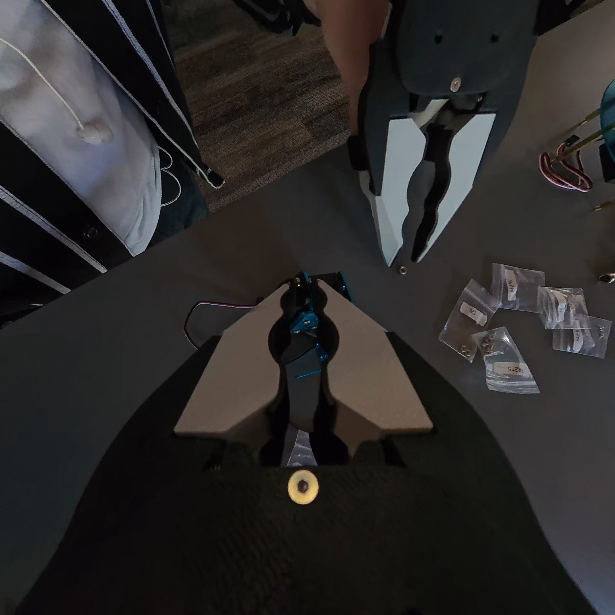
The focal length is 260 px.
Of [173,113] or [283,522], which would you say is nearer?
[283,522]

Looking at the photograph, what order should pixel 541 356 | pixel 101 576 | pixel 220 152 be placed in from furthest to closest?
pixel 220 152 → pixel 541 356 → pixel 101 576

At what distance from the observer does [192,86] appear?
130.1 centimetres

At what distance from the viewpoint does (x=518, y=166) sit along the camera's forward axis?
264mm

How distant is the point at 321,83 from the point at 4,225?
176.8cm

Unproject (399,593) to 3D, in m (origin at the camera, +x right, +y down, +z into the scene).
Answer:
(0.014, 0.043, 0.038)

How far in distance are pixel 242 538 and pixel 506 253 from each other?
303 millimetres

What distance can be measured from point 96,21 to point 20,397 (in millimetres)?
243

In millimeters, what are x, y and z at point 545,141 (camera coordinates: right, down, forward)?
(253, -176, 274)

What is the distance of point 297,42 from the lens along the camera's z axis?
144.0 centimetres

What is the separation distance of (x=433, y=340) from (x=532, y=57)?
1.106ft

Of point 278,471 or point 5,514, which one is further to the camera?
point 5,514

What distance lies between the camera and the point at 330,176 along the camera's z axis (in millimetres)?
223

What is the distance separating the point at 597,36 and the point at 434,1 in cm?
39.1

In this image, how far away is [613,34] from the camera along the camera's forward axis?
0.313 metres

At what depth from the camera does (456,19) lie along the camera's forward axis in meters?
0.122

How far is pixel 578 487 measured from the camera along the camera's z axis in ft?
0.777

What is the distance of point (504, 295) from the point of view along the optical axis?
0.796 ft

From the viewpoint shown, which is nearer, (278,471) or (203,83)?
(278,471)

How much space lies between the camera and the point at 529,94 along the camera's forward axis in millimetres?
277

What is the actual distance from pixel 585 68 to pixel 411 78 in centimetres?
35.2

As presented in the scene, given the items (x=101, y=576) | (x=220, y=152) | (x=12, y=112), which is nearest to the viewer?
(x=101, y=576)

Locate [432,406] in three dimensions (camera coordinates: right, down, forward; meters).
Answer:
(0.034, 0.027, 0.070)
